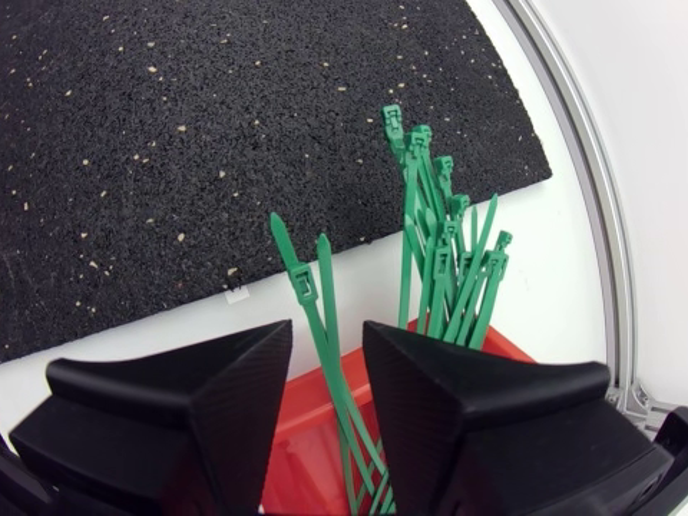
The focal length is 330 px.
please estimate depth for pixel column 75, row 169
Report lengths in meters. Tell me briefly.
The depth of pixel column 75, row 169 is 0.158m.

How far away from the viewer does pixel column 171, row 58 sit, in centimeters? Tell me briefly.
In camera coordinates, pixel column 171, row 58 has a depth of 17.8cm.

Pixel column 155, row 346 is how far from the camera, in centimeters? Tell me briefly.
From the lens, pixel column 155, row 346 is about 18.1cm away.

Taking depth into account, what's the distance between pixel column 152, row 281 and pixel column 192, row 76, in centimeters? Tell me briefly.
The distance separating pixel column 152, row 281 and pixel column 192, row 76 is roughly 14.2cm.

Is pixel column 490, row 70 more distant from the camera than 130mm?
yes

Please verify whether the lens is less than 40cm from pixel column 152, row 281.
yes

